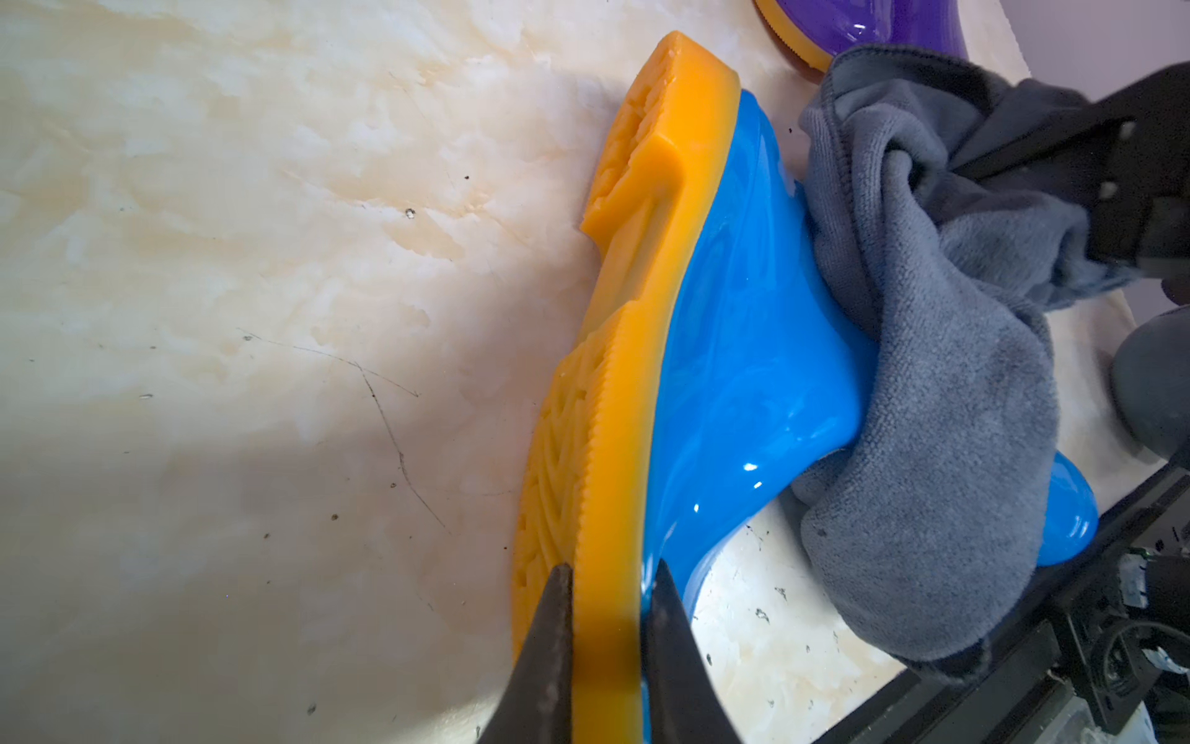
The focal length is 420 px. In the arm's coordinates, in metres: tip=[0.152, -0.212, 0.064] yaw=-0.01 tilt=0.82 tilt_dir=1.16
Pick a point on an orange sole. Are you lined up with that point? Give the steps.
Orange sole: at (644, 309)
Going straight down, the gripper lands at: (599, 593)
Offset right in the picture ≈ 0.004 m
Offset up in the picture ≈ 0.059 m
Picture right, in the arm's axes = (cos(yaw), sin(yaw)) = (cos(-0.01), sin(-0.01)) = (1.000, -0.010)
Picture up, in the arm's axes = (-sin(yaw), cos(yaw)) = (0.010, 1.000)
Move = offset right * picture right + offset up * picture up = 0.004 * (1.000, -0.010) + 0.059 * (0.010, 1.000) = (0.005, 0.059) m
New position = tip + move = (0.152, -0.212) + (0.005, 0.059) = (0.157, -0.153) m
Length of the move = sqrt(0.005^2 + 0.059^2) = 0.059 m
Lined up (within 0.02 m)? 0.059 >= 0.02, so no
